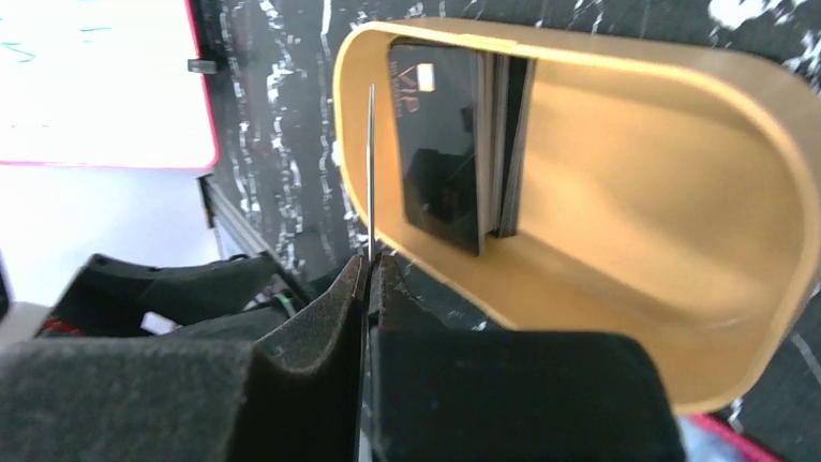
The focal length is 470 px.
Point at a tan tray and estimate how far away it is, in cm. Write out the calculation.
Location: (686, 188)
Endpoints: (342, 47), (814, 282)
Size in pixels = sqrt((814 - 342)^2 + (282 - 47)^2) = 527 px
True size: about 17.9 cm
Depth = focal length * true size / size in pixels = 470 * 17.9 / 527 = 16.0 cm
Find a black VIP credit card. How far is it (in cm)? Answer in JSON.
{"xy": [436, 71], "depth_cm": 18.2}
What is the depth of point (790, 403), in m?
0.145
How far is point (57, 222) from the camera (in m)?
0.613
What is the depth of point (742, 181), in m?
0.134
